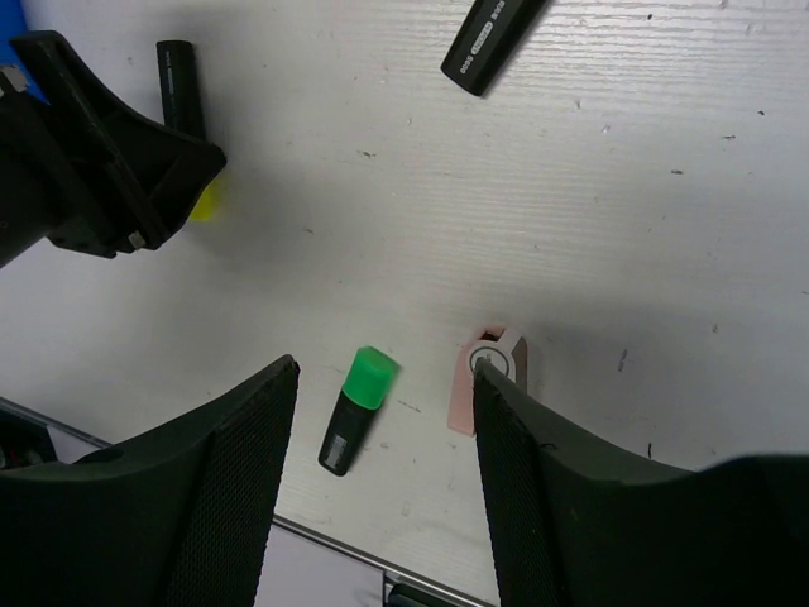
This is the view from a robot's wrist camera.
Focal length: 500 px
In this image, how far are the gripper's fingertips from the green-capped highlighter?
17.4 centimeters

